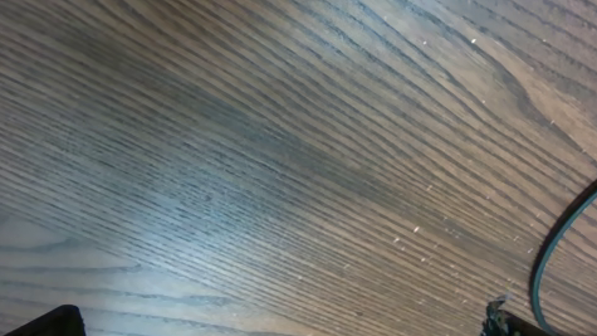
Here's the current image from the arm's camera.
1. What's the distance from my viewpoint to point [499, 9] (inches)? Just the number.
6.2
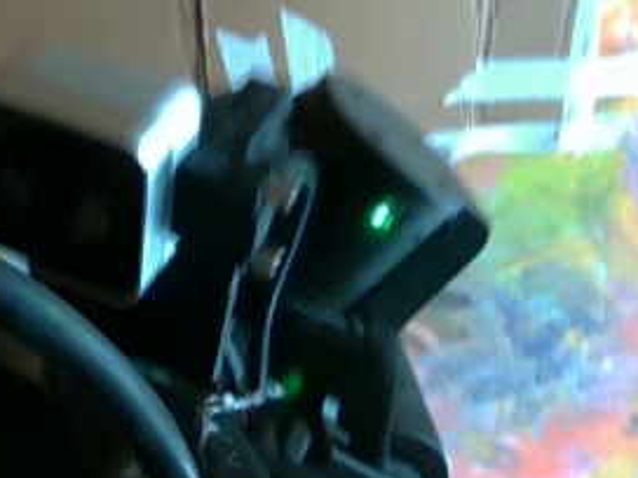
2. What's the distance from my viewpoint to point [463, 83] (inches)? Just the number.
35.1
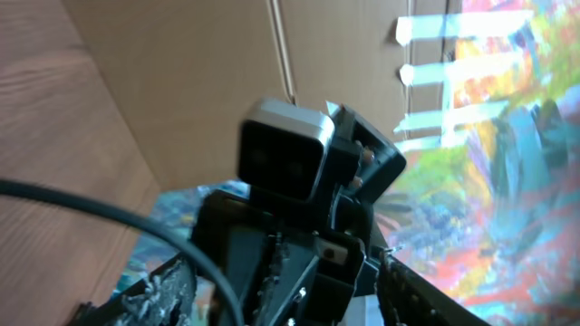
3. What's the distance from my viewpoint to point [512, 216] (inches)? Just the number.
43.6
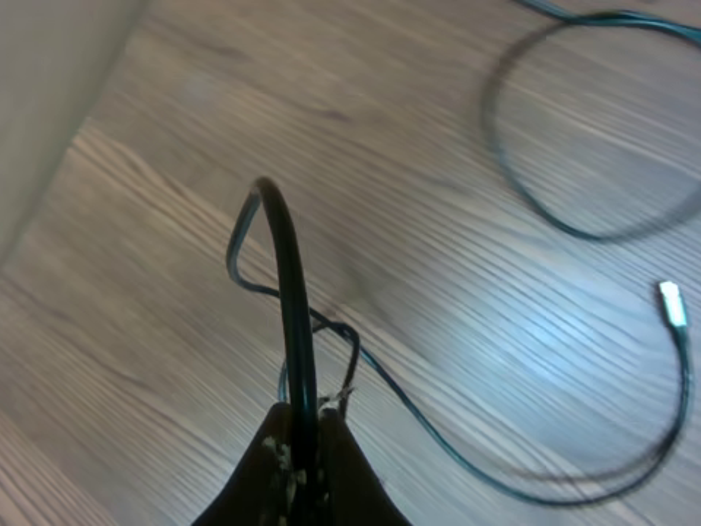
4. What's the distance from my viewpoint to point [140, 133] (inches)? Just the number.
16.1
